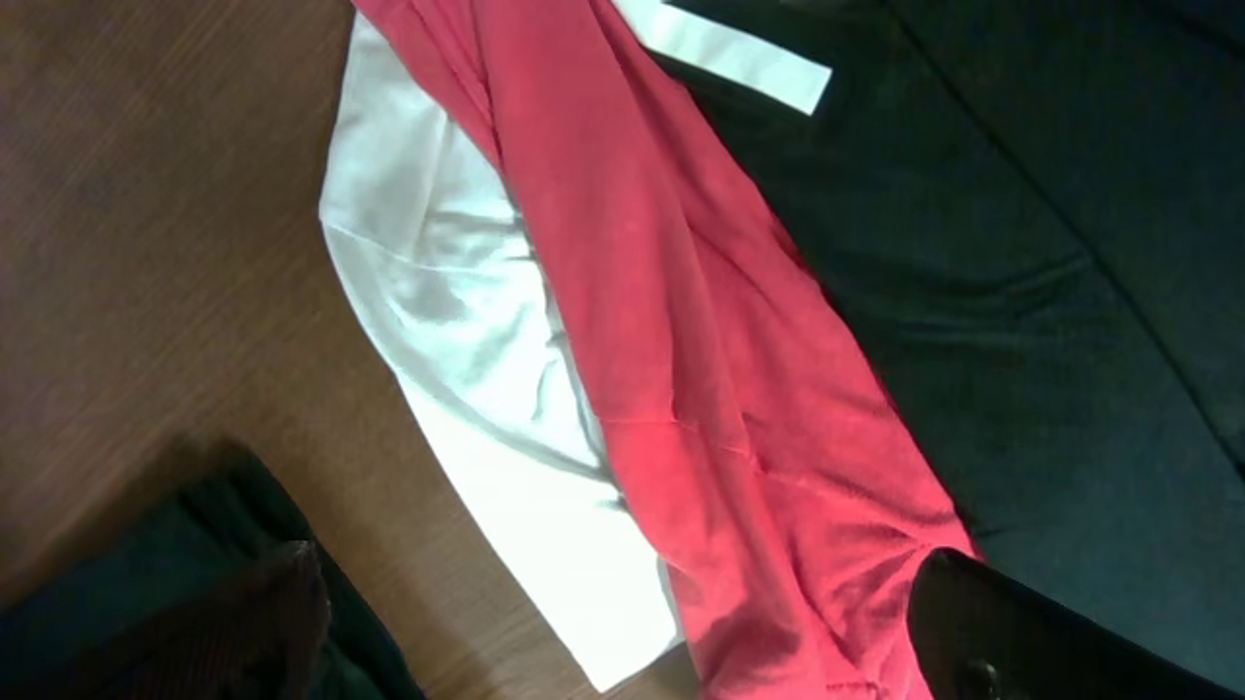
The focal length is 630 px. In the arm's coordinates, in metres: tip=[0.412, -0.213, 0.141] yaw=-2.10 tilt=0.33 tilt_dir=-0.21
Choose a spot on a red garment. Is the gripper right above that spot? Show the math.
Red garment: pixel (788, 504)
Where the gripper would land: (656, 404)
Offset right in the picture ≈ 0.048 m
Offset up in the picture ≈ -0.037 m
Picture right, in the arm's axes = (cos(yaw), sin(yaw)) = (cos(-2.10), sin(-2.10)) = (-0.505, -0.863)
Picture up, in the arm's axes = (-sin(yaw), cos(yaw)) = (0.863, -0.505)
Move = offset right · picture right + offset up · picture up = 0.048 · (-0.505, -0.863) + (-0.037) · (0.863, -0.505) = (-0.056, -0.023) m
Target = tip + move = (0.412, -0.213) + (-0.056, -0.023) = (0.356, -0.236) m
Length of the move = √((-0.056)² + (-0.023)²) = 0.061 m
Lined up (within 0.02 m)? 0.061 ≥ 0.02, so no
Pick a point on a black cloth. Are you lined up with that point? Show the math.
Black cloth: pixel (1022, 261)
Where the gripper would land: (656, 404)
Offset right in the picture ≈ 0.117 m
Offset up in the picture ≈ 0.050 m
Picture right, in the arm's axes = (cos(yaw), sin(yaw)) = (cos(-2.10), sin(-2.10)) = (-0.505, -0.863)
Picture up, in the arm's axes = (-sin(yaw), cos(yaw)) = (0.863, -0.505)
Move = offset right · picture right + offset up · picture up = 0.117 · (-0.505, -0.863) + 0.050 · (0.863, -0.505) = (-0.016, -0.126) m
Target = tip + move = (0.412, -0.213) + (-0.016, -0.126) = (0.396, -0.339) m
Length of the move = √((-0.016)² + (-0.126)²) = 0.127 m
Lined up (within 0.02 m)? 0.127 ≥ 0.02, so no
